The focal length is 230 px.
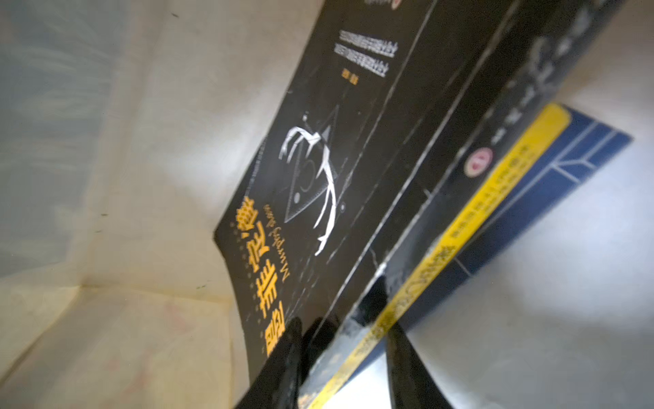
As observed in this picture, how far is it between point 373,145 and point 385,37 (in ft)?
0.137

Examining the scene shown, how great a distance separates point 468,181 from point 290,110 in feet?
0.388

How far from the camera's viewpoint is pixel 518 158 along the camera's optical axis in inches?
2.51

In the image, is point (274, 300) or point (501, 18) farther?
point (274, 300)

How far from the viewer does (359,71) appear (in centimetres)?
10.3

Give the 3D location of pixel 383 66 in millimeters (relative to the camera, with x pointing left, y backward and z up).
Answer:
(-18, -91, 49)

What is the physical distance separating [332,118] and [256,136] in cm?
8.0

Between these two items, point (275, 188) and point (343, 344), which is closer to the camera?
point (343, 344)

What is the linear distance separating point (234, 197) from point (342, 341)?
143 millimetres

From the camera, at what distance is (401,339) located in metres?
0.078

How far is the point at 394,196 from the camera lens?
0.077m

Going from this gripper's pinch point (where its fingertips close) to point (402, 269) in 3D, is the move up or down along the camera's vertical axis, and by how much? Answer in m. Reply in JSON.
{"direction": "up", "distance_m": 0.029}

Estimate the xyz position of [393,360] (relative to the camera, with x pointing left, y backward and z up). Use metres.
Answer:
(-0.017, -0.070, -0.046)

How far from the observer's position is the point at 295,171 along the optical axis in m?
0.133

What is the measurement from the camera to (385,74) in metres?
0.089

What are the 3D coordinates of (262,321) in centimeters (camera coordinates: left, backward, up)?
(4.2, -12.8, -6.3)

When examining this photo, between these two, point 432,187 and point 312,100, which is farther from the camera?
point 312,100

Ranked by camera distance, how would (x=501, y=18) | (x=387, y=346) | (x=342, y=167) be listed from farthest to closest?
1. (x=342, y=167)
2. (x=387, y=346)
3. (x=501, y=18)

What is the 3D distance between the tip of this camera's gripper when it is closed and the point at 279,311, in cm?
3.7

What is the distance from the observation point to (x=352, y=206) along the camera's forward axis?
0.093 metres

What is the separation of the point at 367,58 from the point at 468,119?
58 mm

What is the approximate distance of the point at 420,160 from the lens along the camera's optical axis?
0.072 metres

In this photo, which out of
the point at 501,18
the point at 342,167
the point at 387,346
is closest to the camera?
the point at 501,18

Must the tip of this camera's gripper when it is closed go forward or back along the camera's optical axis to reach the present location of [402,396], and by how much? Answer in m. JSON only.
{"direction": "back", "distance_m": 0.036}

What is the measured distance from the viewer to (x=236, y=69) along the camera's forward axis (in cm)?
14.6

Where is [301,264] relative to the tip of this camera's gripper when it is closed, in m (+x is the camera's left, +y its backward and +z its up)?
(0.018, -0.019, 0.021)

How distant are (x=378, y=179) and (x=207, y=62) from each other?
0.432ft
